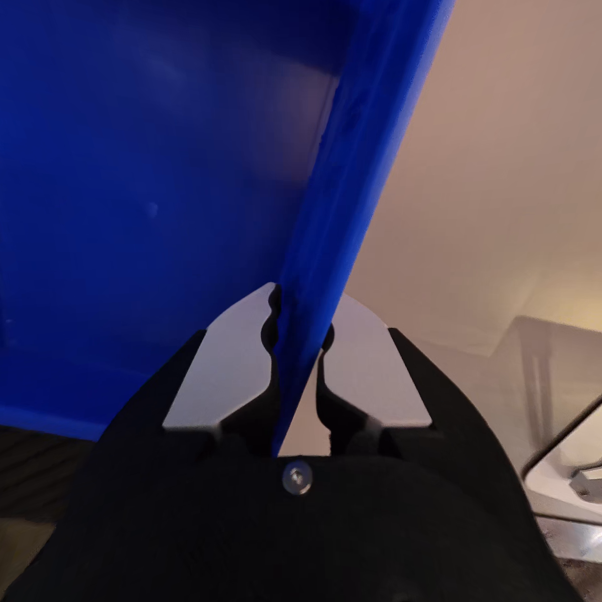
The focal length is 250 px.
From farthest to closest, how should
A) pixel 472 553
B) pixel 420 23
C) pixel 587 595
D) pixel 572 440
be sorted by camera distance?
pixel 587 595 > pixel 572 440 > pixel 420 23 > pixel 472 553

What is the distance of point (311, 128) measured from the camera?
150 millimetres

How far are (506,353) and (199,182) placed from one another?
30.5 cm

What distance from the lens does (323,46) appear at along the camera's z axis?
137 millimetres

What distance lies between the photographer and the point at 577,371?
0.258 m

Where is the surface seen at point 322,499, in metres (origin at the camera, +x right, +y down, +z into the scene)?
(0.004, 0.037, 0.047)

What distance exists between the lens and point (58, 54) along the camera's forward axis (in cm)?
13.3

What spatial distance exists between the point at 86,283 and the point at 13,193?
0.209ft

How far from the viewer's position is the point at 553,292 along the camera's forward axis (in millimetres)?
223

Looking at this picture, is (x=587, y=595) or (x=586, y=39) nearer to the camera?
(x=586, y=39)

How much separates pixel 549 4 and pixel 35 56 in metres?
0.273

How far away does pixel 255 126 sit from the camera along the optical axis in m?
0.148

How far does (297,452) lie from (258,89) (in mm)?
287

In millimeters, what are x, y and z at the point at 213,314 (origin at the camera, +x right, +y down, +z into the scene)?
(-65, 10, 190)

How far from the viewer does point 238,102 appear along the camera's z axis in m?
0.144

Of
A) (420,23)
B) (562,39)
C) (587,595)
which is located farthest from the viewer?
(587,595)

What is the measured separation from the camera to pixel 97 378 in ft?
0.633

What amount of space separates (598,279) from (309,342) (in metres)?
0.285

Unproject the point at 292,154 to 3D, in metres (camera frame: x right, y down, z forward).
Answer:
(-0.005, -0.090, 0.154)

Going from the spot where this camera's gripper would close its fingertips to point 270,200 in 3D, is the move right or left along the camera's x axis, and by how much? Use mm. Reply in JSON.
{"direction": "left", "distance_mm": 18}

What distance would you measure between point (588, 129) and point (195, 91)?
0.779ft

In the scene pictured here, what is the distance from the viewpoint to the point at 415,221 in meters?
0.174

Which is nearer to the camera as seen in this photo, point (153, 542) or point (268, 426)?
point (153, 542)

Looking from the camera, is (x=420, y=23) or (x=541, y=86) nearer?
(x=420, y=23)

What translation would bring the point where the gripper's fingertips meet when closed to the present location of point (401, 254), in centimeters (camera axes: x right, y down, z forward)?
(7.4, -2.7, 3.6)

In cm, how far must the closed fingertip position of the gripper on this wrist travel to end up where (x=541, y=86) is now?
18.5

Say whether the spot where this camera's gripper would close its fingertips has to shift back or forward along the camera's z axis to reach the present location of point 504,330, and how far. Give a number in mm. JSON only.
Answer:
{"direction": "forward", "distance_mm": 61}
